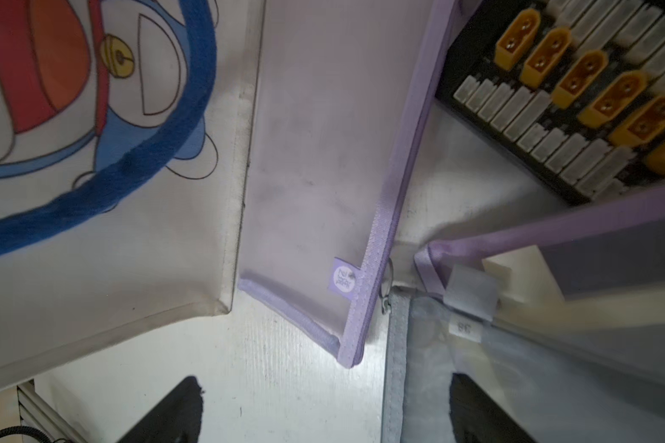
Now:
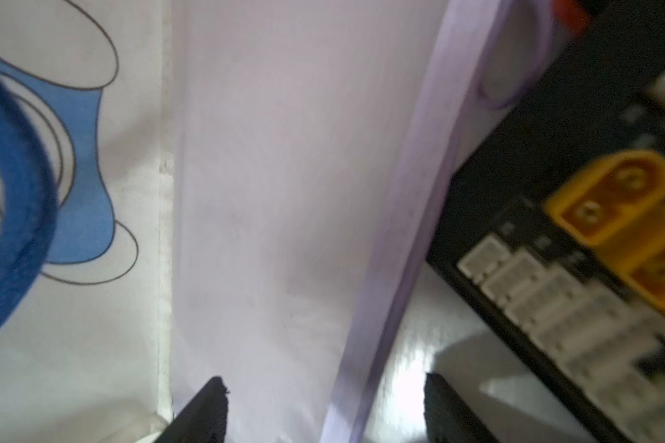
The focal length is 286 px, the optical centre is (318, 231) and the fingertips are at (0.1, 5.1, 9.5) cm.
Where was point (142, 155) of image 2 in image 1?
[226, 86]
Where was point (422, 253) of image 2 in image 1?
[433, 93]
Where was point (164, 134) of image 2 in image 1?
[244, 70]
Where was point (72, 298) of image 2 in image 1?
[176, 185]
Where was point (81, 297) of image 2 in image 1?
[181, 187]
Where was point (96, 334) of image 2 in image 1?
[188, 218]
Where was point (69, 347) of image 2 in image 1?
[171, 223]
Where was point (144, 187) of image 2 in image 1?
[226, 110]
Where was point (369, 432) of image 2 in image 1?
[399, 236]
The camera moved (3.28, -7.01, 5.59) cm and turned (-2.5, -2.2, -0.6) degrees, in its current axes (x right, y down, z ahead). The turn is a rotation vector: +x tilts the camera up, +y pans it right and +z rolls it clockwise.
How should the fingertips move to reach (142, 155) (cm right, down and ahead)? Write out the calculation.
In image 1: (226, 86)
Lens distortion: small
With the camera's turn undone = (226, 86) rotated by (2.5, 2.2, 0.6) degrees = (238, 71)
Disparity in x = 238 - 142 = 96 px
Pixels from centre = 238 - 318 = -80 px
Depth = (focal length * move right - pixels from centre * move ahead) / disparity = (286 * 3.28 - (-80) * 5.59) / 96 = (938.08 - (-447.2)) / 96 = 1385.28 / 96 = 14.4 cm
Right of the camera ~ -8.9 cm
Down from the camera ~ -3.5 cm
Offset = (right, down, depth) - fingertips = (-8.9, -3.5, 14.4) - (0.1, 5.1, 9.5) = (-9.0, -8.6, 4.9) cm
Between the fingers? no
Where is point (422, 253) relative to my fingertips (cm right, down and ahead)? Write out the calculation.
In image 1: (433, 93)
Lens distortion: small, but non-square pixels can throw off triangulation
Depth by eye ~ 8.5 cm
Right of the camera = (x - centre x) * depth / focal length = (422 - 318) * 8.5 / 286 = 3.1 cm
Down from the camera = (y - centre y) * depth / focal length = (253 - 231) * 8.5 / 286 = 0.7 cm
Offset = (right, down, depth) - fingertips = (3.1, 0.7, 8.5) - (0.1, 5.1, 9.5) = (3.0, -4.4, -1.0) cm
Between the fingers? no
